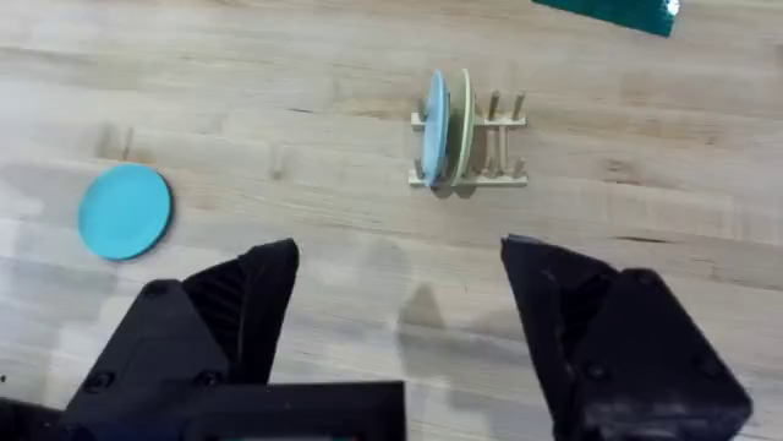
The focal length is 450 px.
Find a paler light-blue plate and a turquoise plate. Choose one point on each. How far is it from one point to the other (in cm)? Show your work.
Paler light-blue plate: pixel (436, 123), depth ~ 42.5 cm
Turquoise plate: pixel (125, 211), depth ~ 52.9 cm
Gap across the image ~ 36.8 cm
Depth gap = 52.9 - 42.5 = 10.4 cm
Straight-line distance = sqrt(gap across the image**2 + depth gap**2) = sqrt(36.8**2 + 10.4**2) = 38.2 cm
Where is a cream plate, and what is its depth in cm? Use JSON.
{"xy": [465, 123], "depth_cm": 39.1}
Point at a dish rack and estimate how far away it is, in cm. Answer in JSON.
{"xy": [504, 135], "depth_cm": 50.0}
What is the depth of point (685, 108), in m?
0.488
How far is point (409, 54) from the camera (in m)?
0.540
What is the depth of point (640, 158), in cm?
48.1
